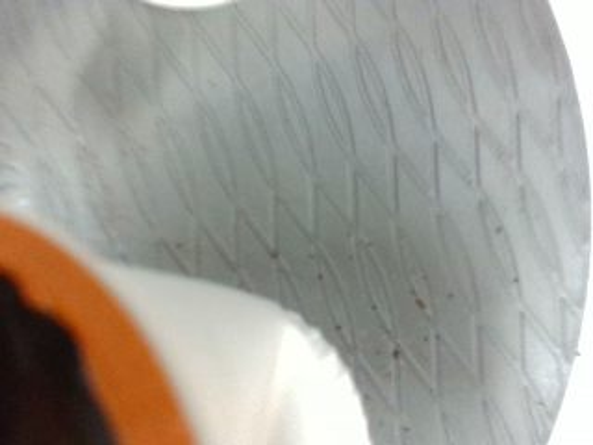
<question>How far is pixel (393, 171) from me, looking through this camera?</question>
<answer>0.135 meters</answer>
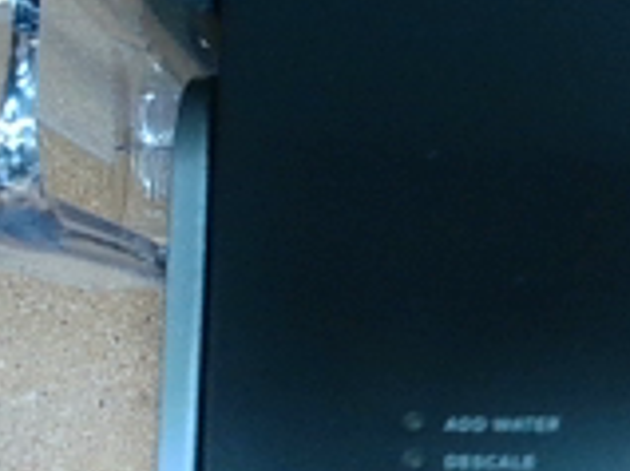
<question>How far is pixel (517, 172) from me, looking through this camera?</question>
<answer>0.160 meters</answer>
